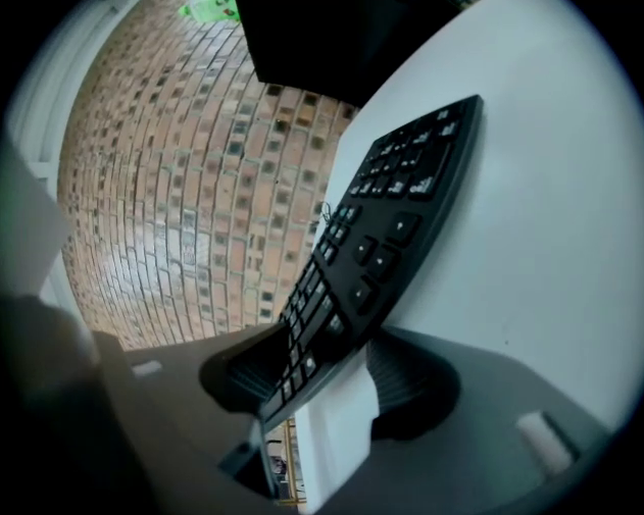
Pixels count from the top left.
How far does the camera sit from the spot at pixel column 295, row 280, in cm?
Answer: 54.1
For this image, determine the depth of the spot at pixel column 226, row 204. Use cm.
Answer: 41.6
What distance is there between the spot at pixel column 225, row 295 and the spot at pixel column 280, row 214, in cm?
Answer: 36.2
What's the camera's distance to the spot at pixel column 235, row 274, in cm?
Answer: 49.4
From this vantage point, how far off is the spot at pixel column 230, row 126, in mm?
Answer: 337
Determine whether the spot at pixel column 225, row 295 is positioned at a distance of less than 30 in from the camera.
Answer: yes
